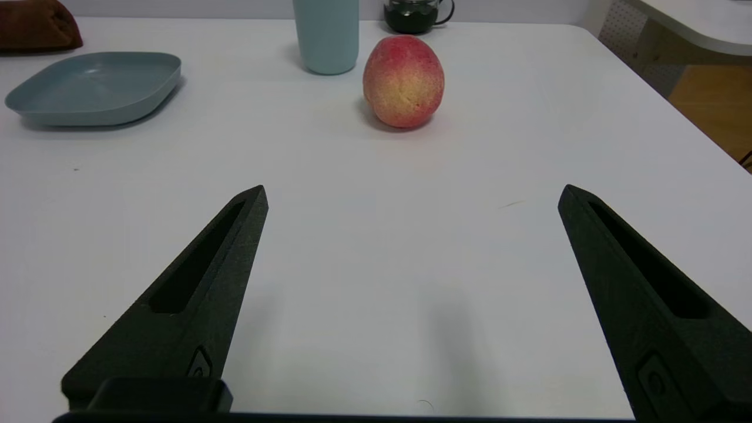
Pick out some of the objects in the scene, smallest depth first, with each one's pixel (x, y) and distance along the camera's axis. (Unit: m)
red and yellow peach: [403, 78], 0.305 m
light blue cup: [328, 30], 0.393 m
blue-gray plate: [103, 89], 0.398 m

